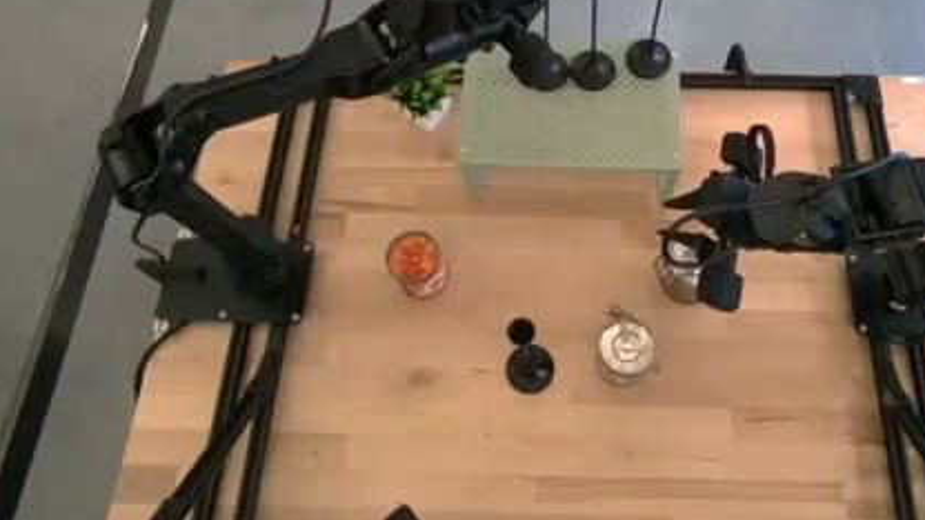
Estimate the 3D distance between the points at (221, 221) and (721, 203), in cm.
56.9
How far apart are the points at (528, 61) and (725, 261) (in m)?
0.32
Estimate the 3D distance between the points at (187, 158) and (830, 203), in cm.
60.4
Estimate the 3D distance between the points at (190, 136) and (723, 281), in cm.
54.0
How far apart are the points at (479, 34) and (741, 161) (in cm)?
32.7
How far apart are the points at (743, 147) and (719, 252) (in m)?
0.11
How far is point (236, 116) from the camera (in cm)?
69.7
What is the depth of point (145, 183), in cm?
67.3
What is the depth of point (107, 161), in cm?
68.5
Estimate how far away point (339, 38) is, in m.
0.74
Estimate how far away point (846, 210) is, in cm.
63.8
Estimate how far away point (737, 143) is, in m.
0.75
